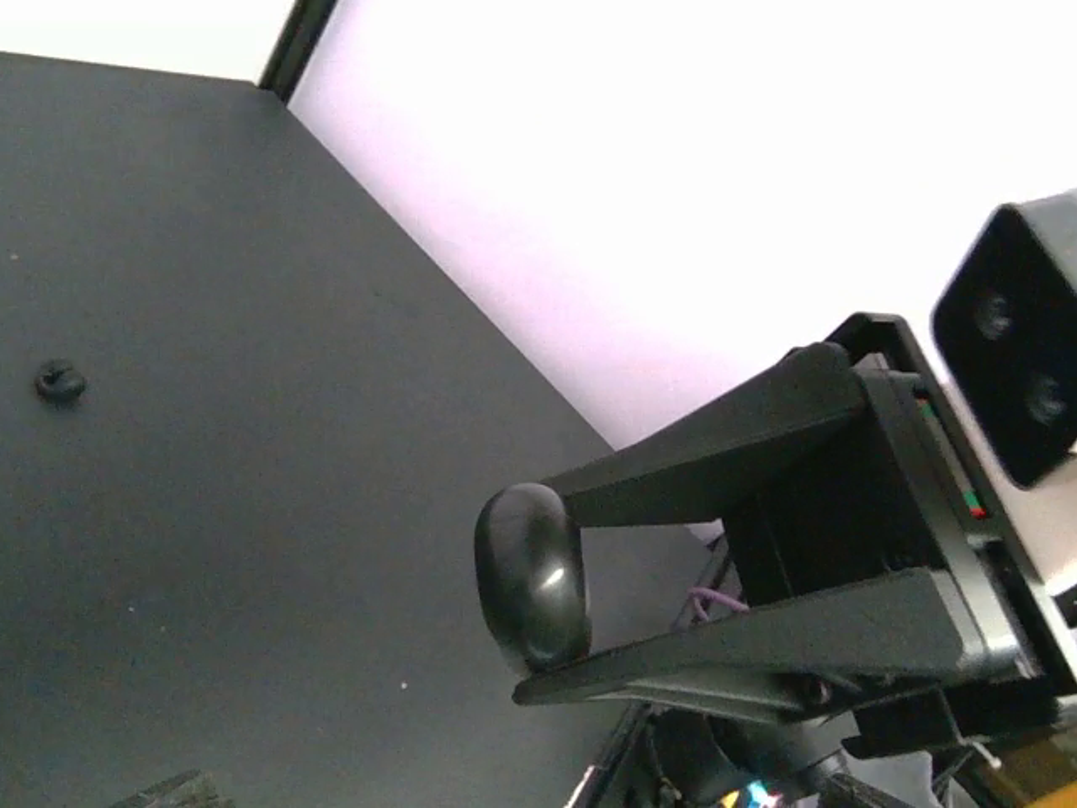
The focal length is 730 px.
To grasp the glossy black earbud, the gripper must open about 2.2 cm.
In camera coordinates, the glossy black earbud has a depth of 15.4 cm.
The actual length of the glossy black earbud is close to 4.0 cm.
